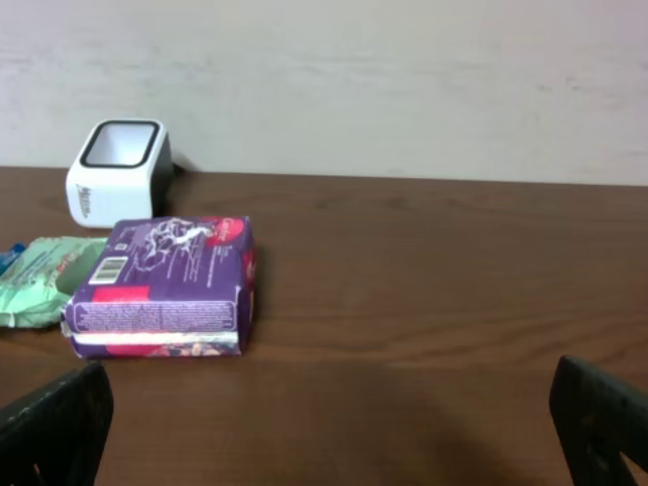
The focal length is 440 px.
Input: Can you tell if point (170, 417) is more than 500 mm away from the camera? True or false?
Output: False
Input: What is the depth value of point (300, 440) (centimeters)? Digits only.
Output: 26.6
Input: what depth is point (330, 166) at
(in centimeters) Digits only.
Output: 60.6
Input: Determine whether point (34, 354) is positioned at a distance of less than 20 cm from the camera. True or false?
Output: False
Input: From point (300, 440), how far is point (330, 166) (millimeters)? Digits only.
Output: 408
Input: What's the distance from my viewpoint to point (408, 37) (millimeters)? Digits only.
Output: 517
